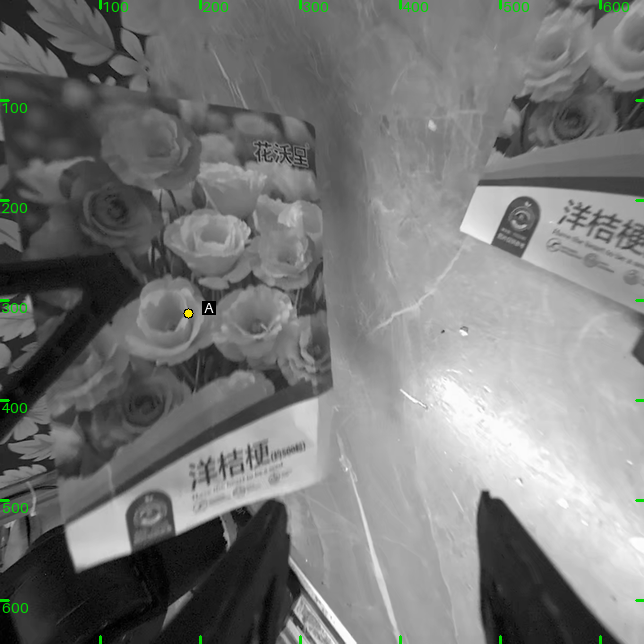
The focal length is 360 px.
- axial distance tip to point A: 7.1 cm
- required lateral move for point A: left
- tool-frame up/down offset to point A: 2.2 cm up
